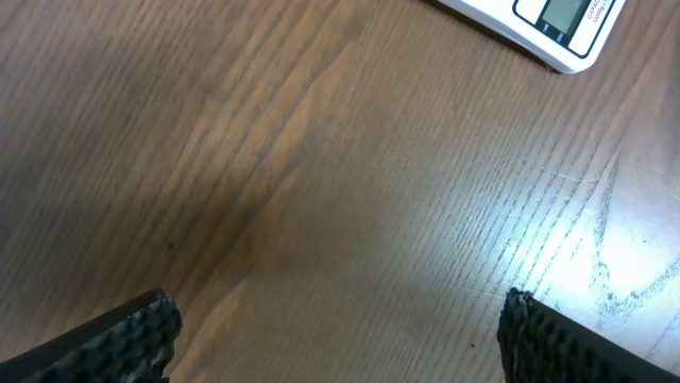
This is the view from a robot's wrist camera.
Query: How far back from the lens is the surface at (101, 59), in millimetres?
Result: 213 millimetres
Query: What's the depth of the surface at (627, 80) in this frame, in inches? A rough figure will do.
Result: 9 inches
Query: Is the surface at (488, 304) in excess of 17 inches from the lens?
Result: no
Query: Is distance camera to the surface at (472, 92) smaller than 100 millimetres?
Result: no
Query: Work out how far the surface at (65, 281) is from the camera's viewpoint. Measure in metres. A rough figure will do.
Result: 0.21 metres
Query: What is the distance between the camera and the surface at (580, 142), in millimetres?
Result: 217 millimetres
